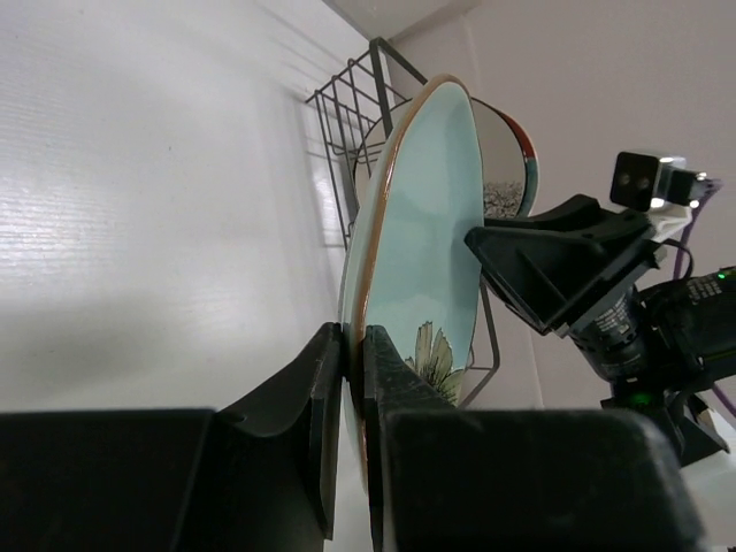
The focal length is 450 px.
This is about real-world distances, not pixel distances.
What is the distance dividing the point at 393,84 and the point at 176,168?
2.058 feet

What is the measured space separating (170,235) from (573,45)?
70.3 cm

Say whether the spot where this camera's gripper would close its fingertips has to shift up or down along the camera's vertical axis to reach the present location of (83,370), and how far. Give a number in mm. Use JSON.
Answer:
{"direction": "down", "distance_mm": 34}

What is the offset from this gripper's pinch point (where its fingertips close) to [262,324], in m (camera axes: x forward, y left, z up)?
(0.246, 0.090, -0.021)

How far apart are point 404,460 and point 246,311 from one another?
0.37 meters

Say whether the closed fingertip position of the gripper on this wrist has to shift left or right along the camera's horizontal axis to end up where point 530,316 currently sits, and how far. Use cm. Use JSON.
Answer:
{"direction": "right", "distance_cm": 10.7}

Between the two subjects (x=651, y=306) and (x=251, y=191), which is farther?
(x=251, y=191)

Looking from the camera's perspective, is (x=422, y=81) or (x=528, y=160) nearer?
(x=528, y=160)

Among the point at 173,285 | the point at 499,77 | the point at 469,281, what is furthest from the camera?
the point at 499,77

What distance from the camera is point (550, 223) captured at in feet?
1.04

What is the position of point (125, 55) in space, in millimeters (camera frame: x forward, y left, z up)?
(319, 176, 163)

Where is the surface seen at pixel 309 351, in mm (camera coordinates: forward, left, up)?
(115, 16, -18)

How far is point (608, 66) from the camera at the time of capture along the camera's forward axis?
0.69 metres

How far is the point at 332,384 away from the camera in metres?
0.10

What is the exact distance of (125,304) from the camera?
286 millimetres

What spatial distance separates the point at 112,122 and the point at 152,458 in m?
0.33

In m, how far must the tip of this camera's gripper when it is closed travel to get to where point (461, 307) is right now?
0.12

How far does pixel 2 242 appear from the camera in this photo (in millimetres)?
232

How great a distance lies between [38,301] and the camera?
241 mm

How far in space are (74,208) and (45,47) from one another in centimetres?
10.0

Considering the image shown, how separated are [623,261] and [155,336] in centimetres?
31.0

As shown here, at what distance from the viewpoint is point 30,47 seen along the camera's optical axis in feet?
0.86

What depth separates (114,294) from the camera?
0.28m

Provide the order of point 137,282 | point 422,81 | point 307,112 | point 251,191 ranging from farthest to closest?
point 422,81, point 307,112, point 251,191, point 137,282

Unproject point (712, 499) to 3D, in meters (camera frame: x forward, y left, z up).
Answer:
(0.350, -0.268, -0.170)

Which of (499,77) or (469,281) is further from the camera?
(499,77)

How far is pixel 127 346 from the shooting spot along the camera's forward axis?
0.923 ft
